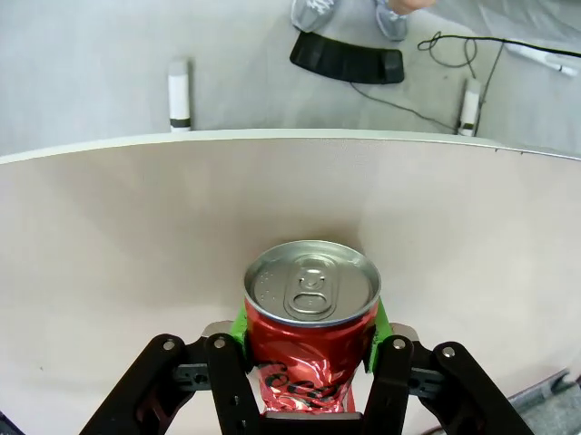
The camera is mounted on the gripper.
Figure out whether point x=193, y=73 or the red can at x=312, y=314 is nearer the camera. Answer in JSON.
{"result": "red can at x=312, y=314"}
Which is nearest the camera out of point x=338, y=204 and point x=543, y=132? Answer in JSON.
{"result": "point x=338, y=204"}
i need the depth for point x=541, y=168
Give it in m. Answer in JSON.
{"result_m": 0.141}
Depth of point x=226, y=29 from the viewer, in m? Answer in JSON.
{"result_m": 0.705}
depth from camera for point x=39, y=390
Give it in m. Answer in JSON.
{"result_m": 0.184}
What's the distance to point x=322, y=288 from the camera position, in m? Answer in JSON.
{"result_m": 0.118}
